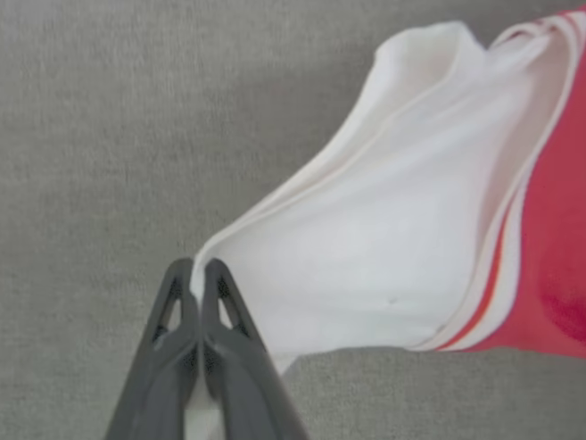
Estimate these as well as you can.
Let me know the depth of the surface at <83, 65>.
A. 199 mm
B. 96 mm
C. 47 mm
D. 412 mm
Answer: A.
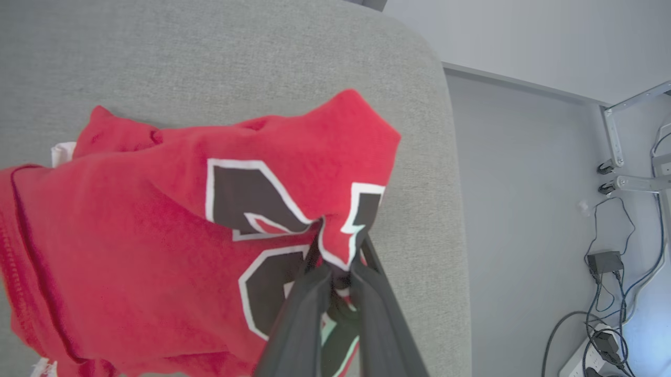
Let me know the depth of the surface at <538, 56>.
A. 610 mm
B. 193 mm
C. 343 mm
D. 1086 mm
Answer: A.
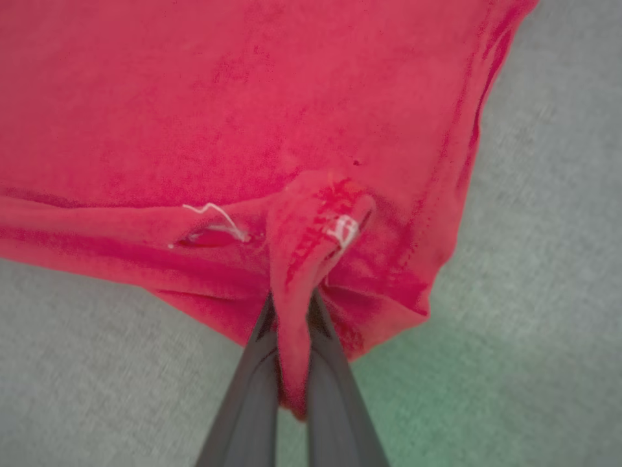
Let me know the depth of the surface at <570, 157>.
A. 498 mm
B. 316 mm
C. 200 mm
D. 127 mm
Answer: D.
